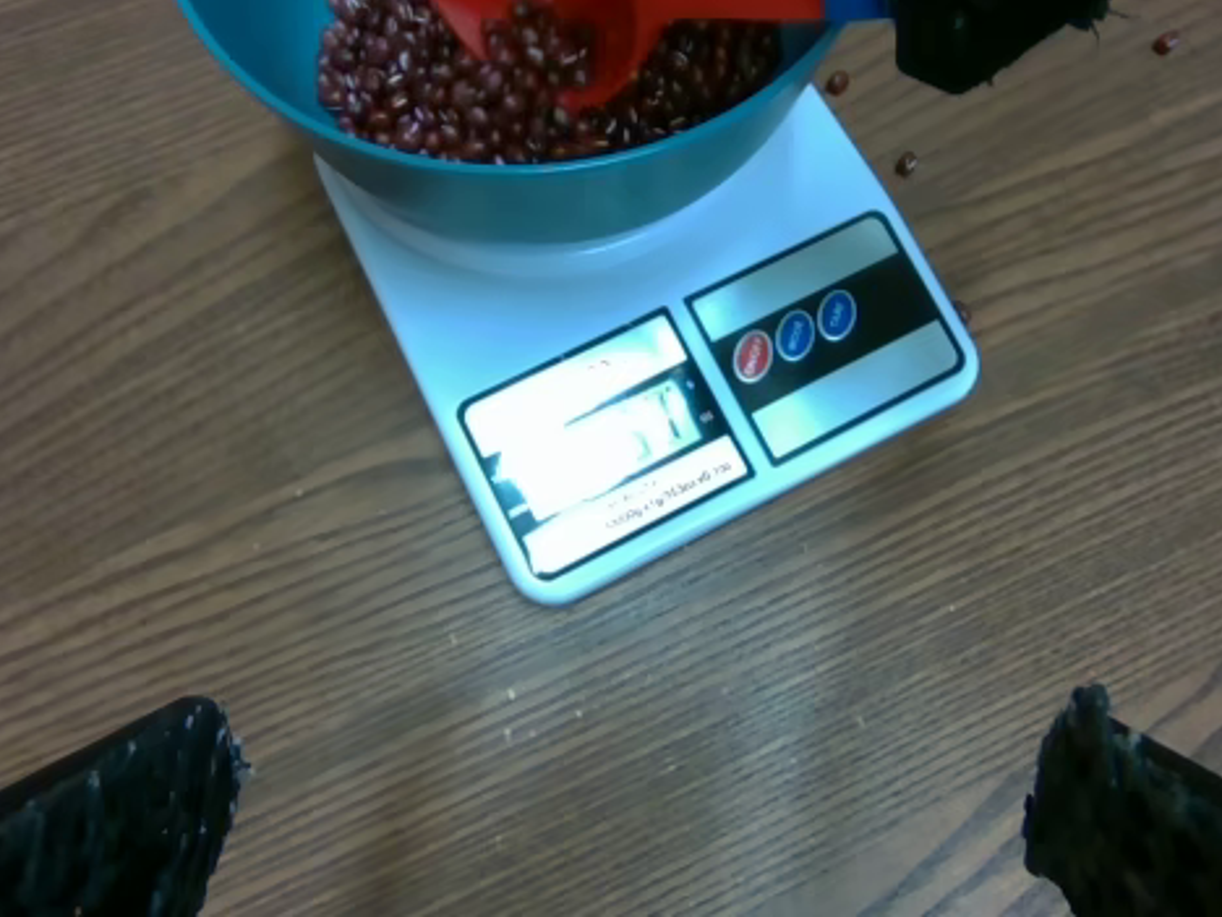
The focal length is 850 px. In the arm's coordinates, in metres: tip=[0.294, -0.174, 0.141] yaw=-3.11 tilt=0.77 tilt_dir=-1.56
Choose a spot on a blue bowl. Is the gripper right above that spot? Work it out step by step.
Blue bowl: at (262, 16)
Where the gripper would land: (636, 736)
Error right in the image ≈ -0.097 m
Error up in the image ≈ 0.173 m
Image right, in the arm's axes = (cos(yaw), sin(yaw)) = (cos(-3.11), sin(-3.11)) = (-1.000, -0.032)
Image up, in the arm's axes = (-sin(yaw), cos(yaw)) = (0.032, -1.000)
Move = error right · image right + error up · image up = -0.097 · (-1.000, -0.032) + 0.173 · (0.032, -1.000) = (0.103, -0.170) m
Target = tip + move = (0.294, -0.174) + (0.103, -0.170) = (0.397, -0.344) m
Length of the move = √(0.103² + (-0.170)²) = 0.199 m
Lined up (within 0.02 m)? 0.199 ≥ 0.02, so no
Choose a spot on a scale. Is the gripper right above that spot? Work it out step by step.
Scale: at (661, 367)
Where the gripper would land: (636, 736)
Error right in the image ≈ 0.006 m
Error up in the image ≈ 0.102 m
Image right, in the arm's axes = (cos(yaw), sin(yaw)) = (cos(-3.11), sin(-3.11)) = (-1.000, -0.032)
Image up, in the arm's axes = (-sin(yaw), cos(yaw)) = (0.032, -1.000)
Move = error right · image right + error up · image up = 0.006 · (-1.000, -0.032) + 0.102 · (0.032, -1.000) = (-0.003, -0.102) m
Target = tip + move = (0.294, -0.174) + (-0.003, -0.102) = (0.291, -0.276) m
Length of the move = √((-0.003)² + (-0.102)²) = 0.102 m
Lined up (within 0.02 m)? 0.102 ≥ 0.02, so no
